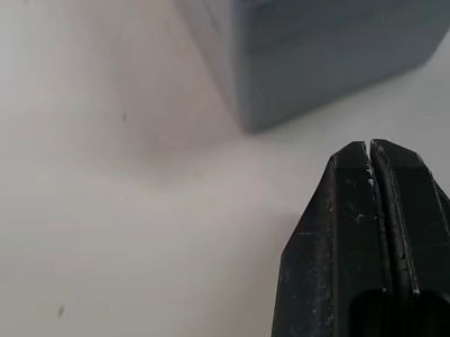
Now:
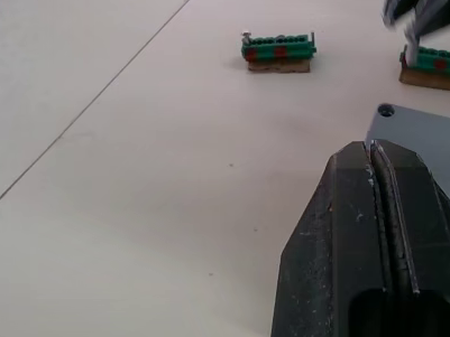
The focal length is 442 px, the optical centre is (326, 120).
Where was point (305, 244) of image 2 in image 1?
on the gripper
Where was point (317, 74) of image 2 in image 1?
out of view
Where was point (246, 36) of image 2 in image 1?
out of view
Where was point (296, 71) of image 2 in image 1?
out of view
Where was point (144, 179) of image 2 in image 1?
out of view
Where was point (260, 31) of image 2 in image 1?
out of view
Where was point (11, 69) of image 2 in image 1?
out of view
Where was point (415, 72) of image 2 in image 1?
out of view
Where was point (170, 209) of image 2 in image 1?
out of view
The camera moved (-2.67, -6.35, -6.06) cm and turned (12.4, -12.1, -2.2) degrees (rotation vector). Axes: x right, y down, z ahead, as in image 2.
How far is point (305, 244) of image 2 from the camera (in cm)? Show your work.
Match in image 1: it moves with the camera, so can't triangulate
Depth by eye ≈ 6.6 cm
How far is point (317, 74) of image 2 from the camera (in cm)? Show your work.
Match in image 1: out of view, so can't triangulate
Depth by eye ≈ 29.1 cm
